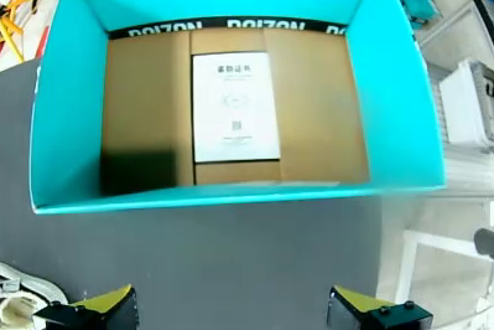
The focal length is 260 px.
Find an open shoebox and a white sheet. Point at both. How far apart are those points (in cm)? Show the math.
Open shoebox: pixel (73, 104), depth ≈ 26.2 cm
White sheet: pixel (234, 104), depth ≈ 34.5 cm
Offset across the image ≈ 19.8 cm
Depth offset = 34.5 - 26.2 = 8.3 cm
Straight-line distance = √(offset across the image² + depth offset²) = √(19.8² + 8.3²) = 21.5 cm
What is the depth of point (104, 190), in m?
0.34
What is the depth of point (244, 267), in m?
0.35
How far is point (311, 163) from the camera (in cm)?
34.7
